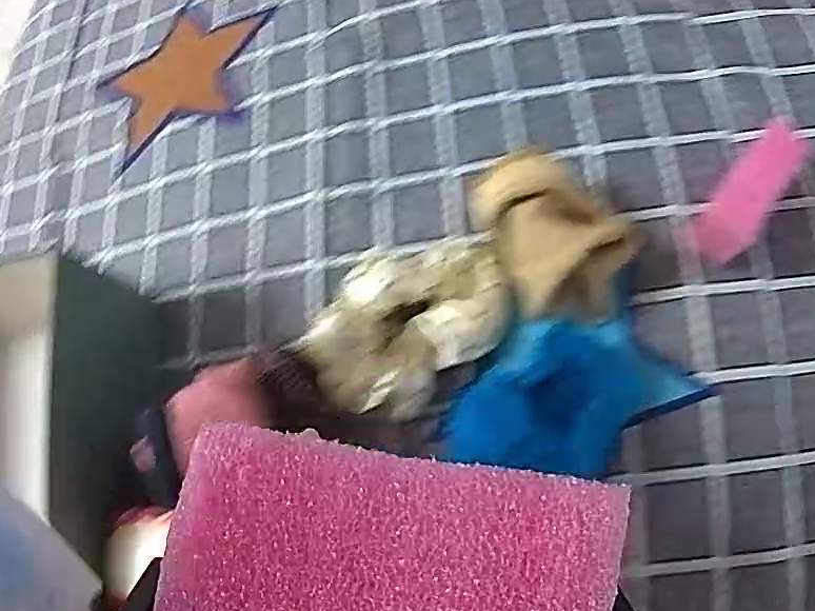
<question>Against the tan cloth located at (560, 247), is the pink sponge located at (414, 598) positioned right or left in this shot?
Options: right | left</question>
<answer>left</answer>
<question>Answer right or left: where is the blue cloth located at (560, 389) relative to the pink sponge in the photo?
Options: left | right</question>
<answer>right</answer>
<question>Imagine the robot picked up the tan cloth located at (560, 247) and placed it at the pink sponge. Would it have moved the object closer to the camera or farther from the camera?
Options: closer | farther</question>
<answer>closer</answer>
